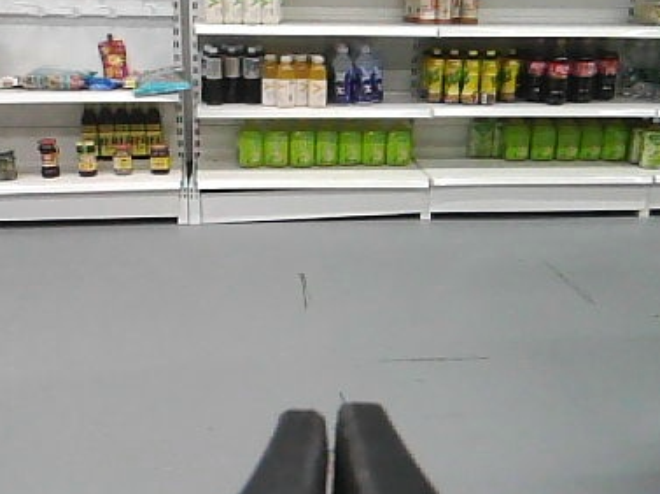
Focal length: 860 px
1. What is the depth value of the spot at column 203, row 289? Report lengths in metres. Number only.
2.586
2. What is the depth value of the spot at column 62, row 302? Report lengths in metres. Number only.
2.469
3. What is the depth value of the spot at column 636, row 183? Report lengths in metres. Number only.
3.340
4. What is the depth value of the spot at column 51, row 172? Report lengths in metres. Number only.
3.124
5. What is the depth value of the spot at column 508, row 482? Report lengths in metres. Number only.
1.708
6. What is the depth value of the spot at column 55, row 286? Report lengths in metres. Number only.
2.582
